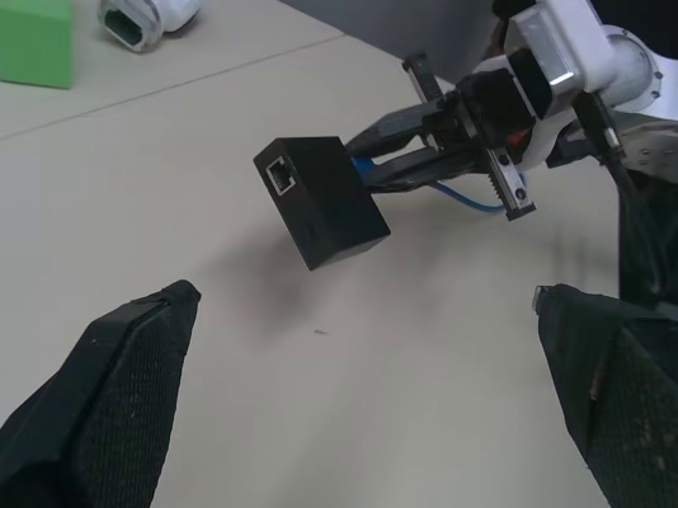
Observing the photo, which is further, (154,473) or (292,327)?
(292,327)

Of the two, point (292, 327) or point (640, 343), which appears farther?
point (292, 327)

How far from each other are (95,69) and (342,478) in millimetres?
344

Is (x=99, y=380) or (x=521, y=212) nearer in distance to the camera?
(x=99, y=380)

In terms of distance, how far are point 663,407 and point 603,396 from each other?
0.01 meters

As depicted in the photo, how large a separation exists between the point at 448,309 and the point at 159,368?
240mm

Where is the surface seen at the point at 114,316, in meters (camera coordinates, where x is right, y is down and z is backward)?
(-0.035, 0.010, -0.077)

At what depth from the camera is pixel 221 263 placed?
0.881 feet

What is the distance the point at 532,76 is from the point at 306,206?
0.12 m

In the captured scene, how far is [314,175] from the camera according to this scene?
0.22m

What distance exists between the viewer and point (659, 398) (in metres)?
0.07

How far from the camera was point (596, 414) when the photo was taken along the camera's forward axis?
0.262 feet

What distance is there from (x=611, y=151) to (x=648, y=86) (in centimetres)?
10.3

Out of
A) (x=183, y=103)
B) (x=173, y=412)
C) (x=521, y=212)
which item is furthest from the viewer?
(x=183, y=103)

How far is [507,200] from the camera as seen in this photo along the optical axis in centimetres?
25.4

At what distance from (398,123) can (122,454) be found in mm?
225

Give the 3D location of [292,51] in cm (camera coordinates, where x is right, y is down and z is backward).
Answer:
(-5.0, -21.8, -53.4)

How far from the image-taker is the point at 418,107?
0.27m

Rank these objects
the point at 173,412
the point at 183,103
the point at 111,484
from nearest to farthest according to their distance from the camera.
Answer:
the point at 111,484, the point at 173,412, the point at 183,103

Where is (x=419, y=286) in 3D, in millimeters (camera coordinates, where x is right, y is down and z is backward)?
(49, 20, -308)

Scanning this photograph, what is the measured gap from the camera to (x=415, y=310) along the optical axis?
29.0 centimetres

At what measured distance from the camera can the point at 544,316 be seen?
3.92 inches

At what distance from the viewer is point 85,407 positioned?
0.06 meters
